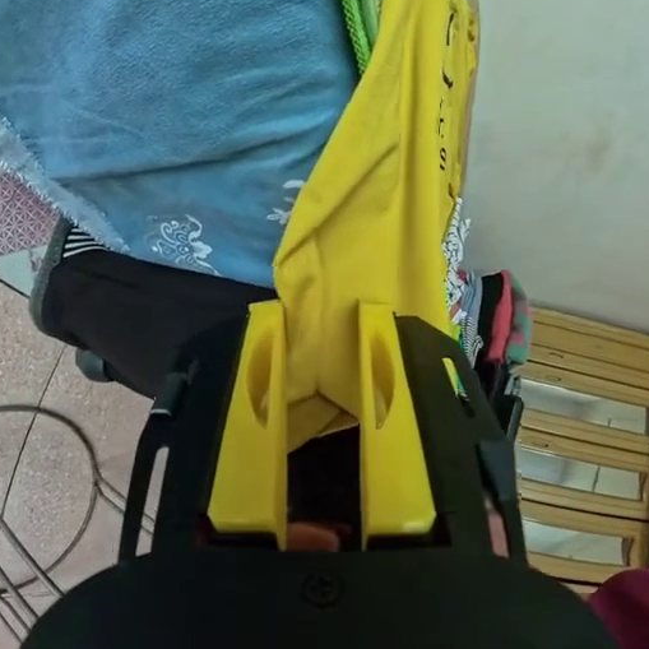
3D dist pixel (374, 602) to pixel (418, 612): 0.3 in
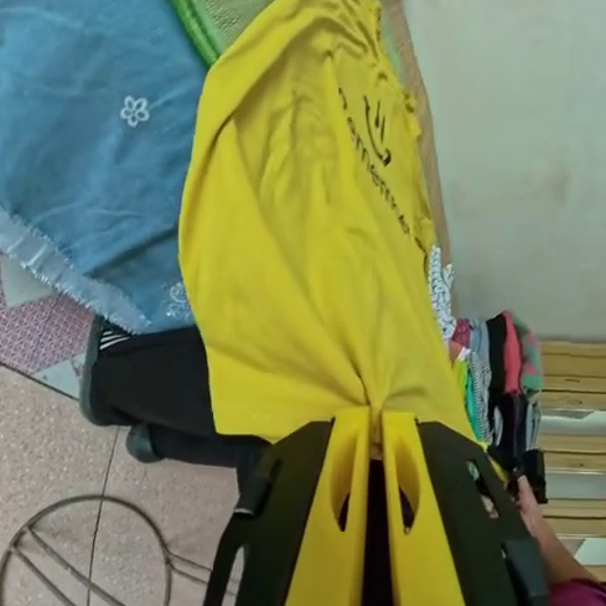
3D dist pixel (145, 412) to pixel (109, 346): 6.6 in
